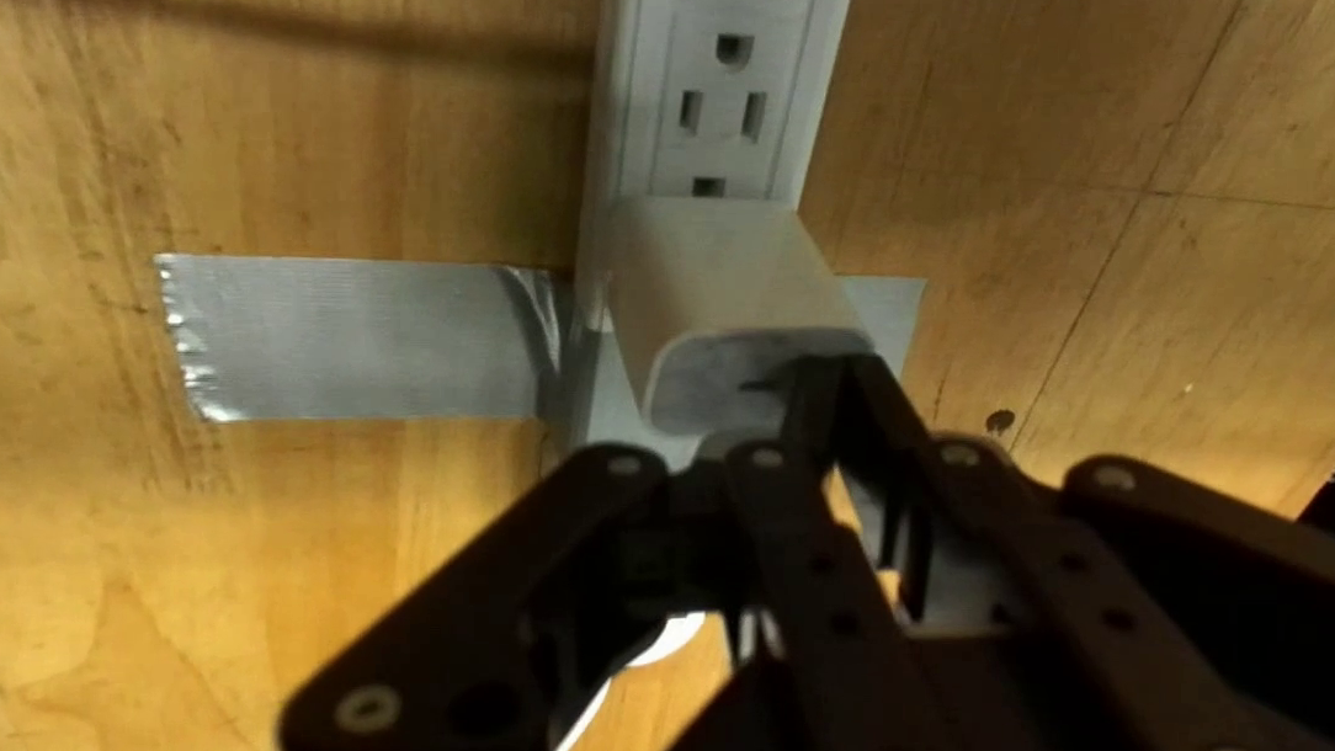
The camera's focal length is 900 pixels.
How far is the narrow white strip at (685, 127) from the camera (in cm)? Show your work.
Actual size ≈ 4.7 cm
Edge pixels: (590, 117), (814, 141)
Size in the image = √((814 - 590)² + (141 - 117)²) = 225 px
Depth = focal length × actual size / size in the image = 900 × 4.7 / 225 = 18.8 cm
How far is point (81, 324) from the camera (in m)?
0.214
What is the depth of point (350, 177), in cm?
20.4
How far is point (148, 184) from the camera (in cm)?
19.7
